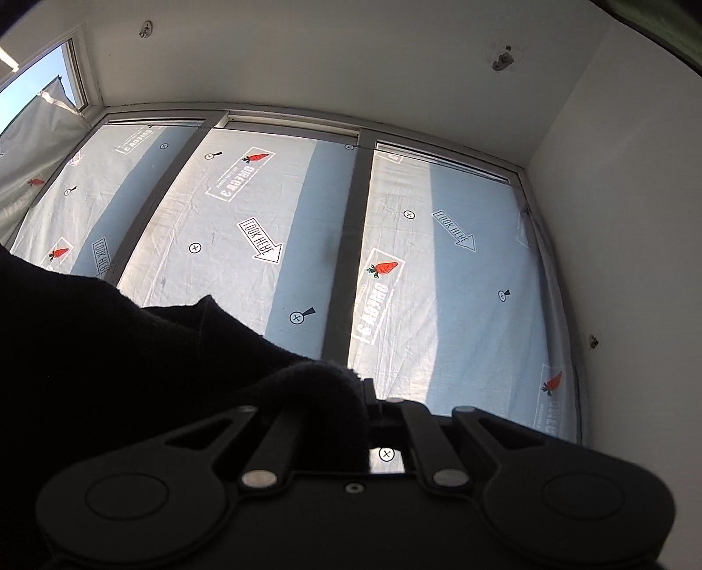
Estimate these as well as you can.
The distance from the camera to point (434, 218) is 32 in.
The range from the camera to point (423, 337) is 26 in.
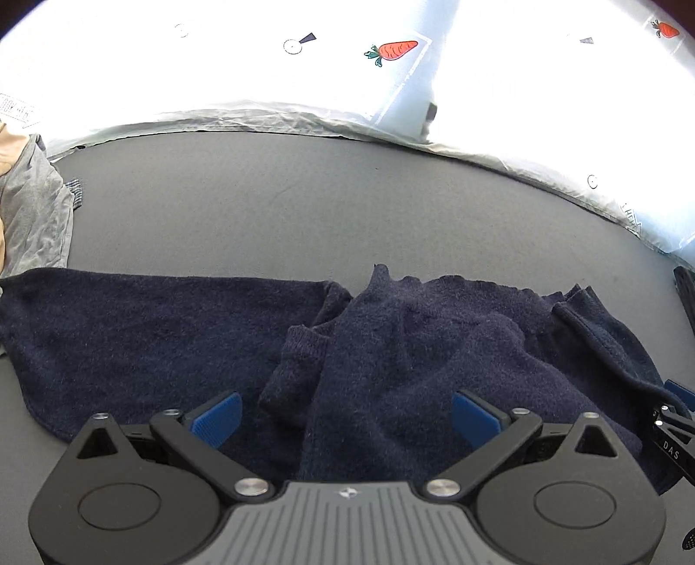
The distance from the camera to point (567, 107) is 13 in.
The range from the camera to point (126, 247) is 11 in.
